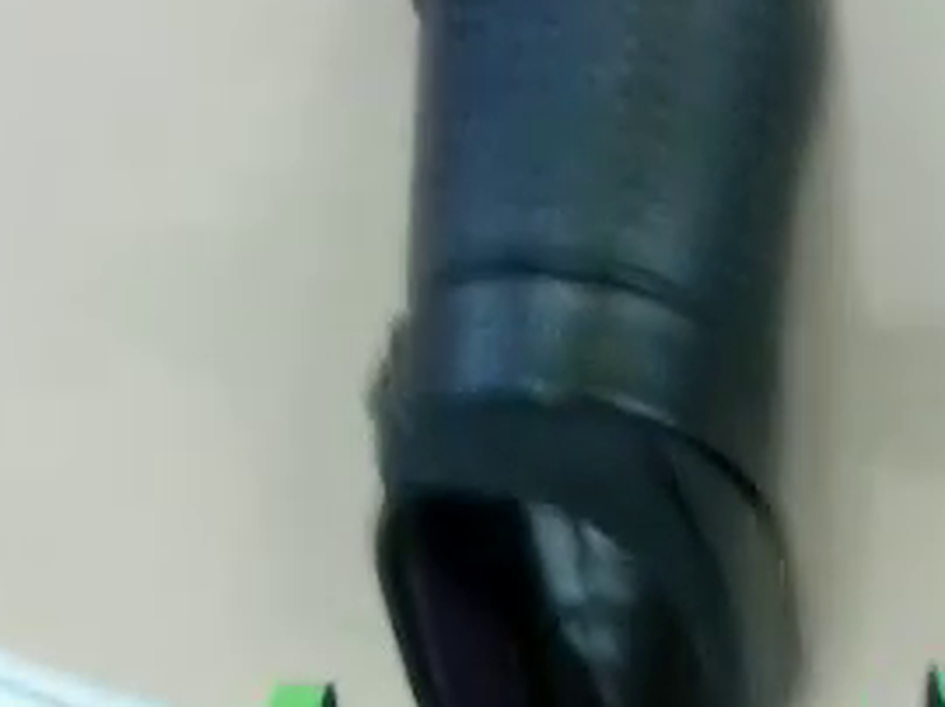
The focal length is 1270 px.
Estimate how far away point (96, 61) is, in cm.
32.4
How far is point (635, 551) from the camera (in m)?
0.200
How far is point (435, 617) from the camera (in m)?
0.221
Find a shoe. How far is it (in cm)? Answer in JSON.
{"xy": [582, 561], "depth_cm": 20.8}
